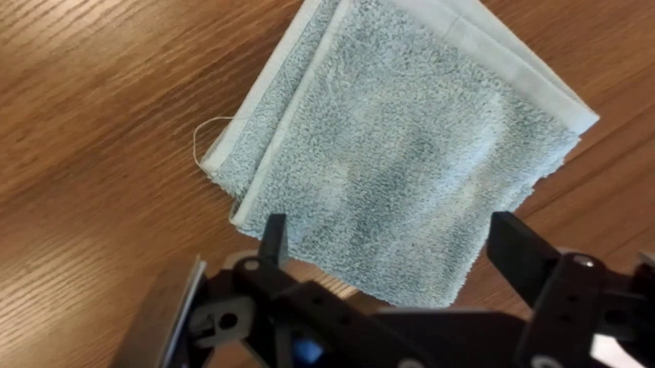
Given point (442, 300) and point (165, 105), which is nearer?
point (165, 105)

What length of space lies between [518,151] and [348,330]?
189 mm

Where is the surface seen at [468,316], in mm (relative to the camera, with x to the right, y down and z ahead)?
(35, 32, 93)

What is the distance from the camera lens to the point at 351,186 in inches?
8.81

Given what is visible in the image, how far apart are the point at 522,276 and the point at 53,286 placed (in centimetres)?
25.0

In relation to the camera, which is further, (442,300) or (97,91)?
(442,300)

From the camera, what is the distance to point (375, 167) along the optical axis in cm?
22.1

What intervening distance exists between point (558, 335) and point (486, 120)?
16.0 cm

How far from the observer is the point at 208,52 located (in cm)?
19.3

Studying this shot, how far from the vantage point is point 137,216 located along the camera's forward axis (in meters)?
0.22

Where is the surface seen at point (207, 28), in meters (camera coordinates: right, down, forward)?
(-0.061, -0.079, 0.189)

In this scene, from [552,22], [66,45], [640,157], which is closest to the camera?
[66,45]

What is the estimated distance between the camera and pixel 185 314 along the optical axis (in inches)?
3.66

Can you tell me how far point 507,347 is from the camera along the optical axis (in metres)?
0.08

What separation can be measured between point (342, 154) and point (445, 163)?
61 millimetres

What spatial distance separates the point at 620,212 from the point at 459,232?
0.14 metres

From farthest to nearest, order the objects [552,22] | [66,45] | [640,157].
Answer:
[640,157] > [552,22] > [66,45]

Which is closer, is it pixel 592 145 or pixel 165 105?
pixel 165 105

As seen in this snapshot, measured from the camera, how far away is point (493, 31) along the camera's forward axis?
0.20 meters

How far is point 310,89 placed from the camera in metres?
0.20

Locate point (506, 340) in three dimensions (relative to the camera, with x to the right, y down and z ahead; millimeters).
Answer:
(40, 35, 85)

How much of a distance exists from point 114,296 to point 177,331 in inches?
7.09

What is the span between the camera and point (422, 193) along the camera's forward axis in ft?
0.75
